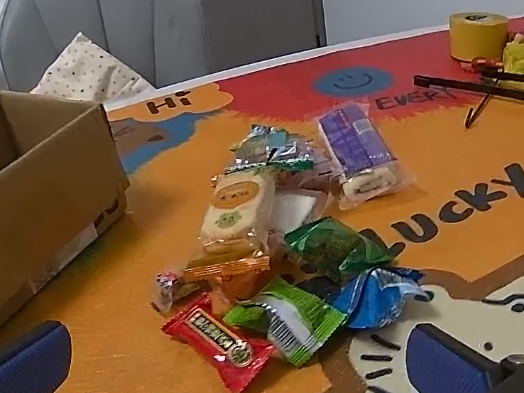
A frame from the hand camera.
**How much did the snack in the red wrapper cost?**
I can't tell its price from the photo.

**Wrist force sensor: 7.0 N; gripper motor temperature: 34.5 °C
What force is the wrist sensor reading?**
7.0 N

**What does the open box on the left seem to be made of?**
Brown cardboard

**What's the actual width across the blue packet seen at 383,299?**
4.4 centimeters

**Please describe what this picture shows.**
A pile of colourful wrapped snacks sits on a brightly painted table, with an open box on the left and a roll of yellow tape at the back.

